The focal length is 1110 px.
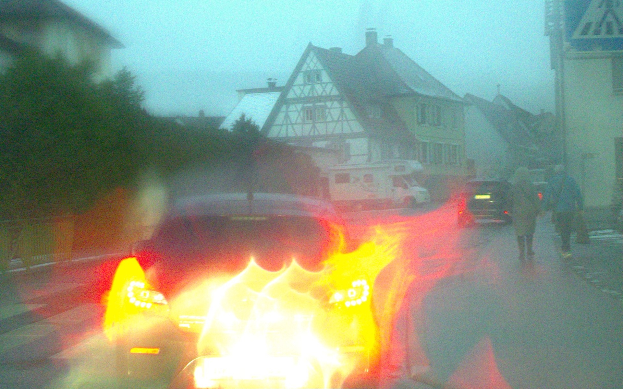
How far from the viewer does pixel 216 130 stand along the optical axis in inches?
1360

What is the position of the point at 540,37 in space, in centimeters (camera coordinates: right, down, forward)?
(186, -122, 893)

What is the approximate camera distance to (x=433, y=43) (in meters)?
8.93

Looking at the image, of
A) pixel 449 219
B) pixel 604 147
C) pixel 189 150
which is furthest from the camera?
pixel 449 219

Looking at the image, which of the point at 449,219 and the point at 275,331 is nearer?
the point at 275,331

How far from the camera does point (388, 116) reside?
7593 centimetres

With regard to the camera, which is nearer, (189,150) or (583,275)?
(583,275)

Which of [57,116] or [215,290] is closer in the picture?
[215,290]

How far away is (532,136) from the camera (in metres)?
9.05

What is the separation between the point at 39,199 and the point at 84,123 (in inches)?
82.9

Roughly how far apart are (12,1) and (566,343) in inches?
1901

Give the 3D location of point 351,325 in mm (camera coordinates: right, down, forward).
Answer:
(239, 761, 6304)

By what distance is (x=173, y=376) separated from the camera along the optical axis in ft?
20.4

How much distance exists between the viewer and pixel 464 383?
28.0ft

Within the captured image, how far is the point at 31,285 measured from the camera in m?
17.6

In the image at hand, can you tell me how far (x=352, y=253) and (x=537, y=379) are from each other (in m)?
2.82

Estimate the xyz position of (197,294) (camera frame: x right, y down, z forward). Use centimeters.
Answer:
(-63, 59, 628)

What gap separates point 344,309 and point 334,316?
7 centimetres

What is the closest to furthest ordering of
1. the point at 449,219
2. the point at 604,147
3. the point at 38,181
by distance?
the point at 38,181
the point at 604,147
the point at 449,219

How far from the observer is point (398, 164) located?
6600 cm

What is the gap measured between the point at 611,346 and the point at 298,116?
217ft

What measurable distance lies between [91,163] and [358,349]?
798 inches

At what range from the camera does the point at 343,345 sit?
623 centimetres
